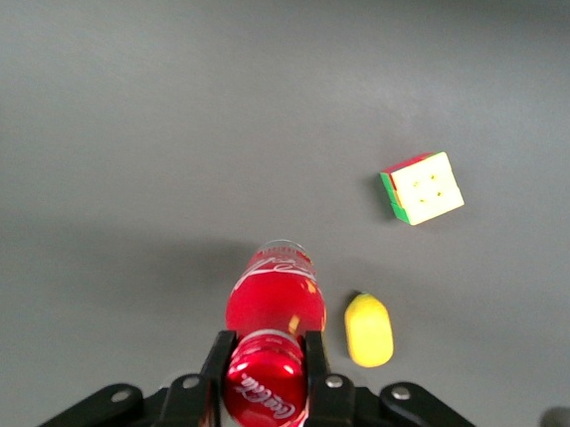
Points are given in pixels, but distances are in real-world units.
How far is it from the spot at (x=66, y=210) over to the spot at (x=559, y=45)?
about 570 millimeters

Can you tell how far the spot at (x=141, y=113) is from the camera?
about 419 millimeters

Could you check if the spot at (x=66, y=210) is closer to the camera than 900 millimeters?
yes

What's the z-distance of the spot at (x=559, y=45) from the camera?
about 405 millimeters

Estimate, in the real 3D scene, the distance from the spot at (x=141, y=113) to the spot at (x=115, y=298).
about 213 millimeters

